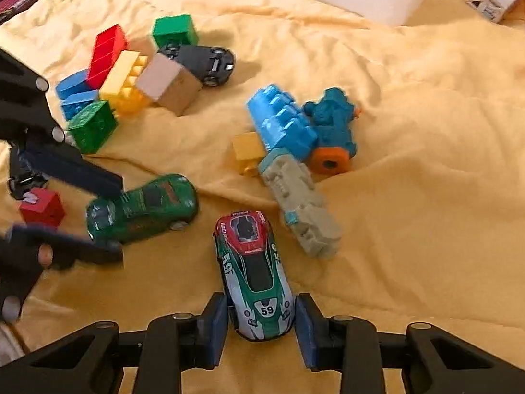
**Question:** Pretend the robot grabs the yellow cloth at (445, 209) and brings it to the green toy car at (165, 204). Does the gripper carry it left or right in the frame?
**Answer:** left

**Question:** Is the green toy car at (165, 204) narrow enough to go between the gripper's fingers at their full opening of 1 cm?
**Answer:** no

